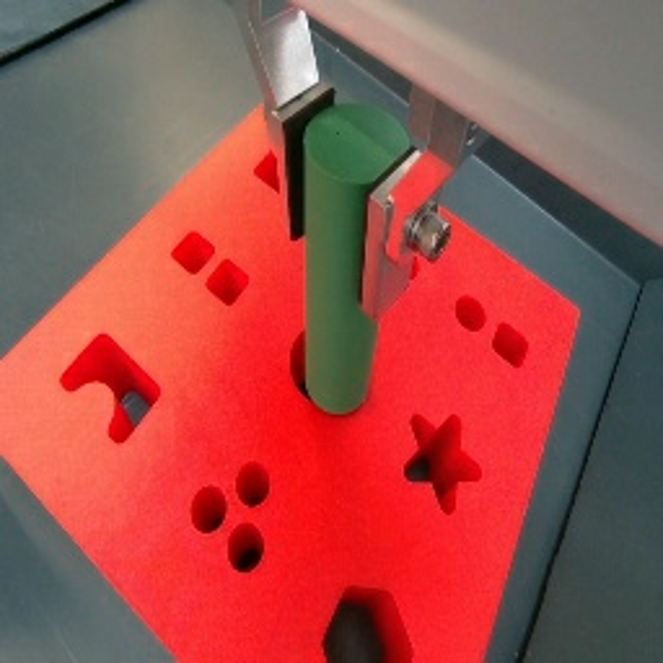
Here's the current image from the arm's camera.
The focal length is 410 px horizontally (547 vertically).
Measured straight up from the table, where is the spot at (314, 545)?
Its height is 50 millimeters.
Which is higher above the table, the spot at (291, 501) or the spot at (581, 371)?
It's the spot at (291, 501).
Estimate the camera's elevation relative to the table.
It's 229 millimeters up.
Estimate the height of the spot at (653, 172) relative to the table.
It's 196 millimeters up.
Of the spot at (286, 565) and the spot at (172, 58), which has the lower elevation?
The spot at (172, 58) is lower.
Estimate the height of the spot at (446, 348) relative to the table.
It's 49 millimeters up.
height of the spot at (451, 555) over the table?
It's 50 millimeters up.
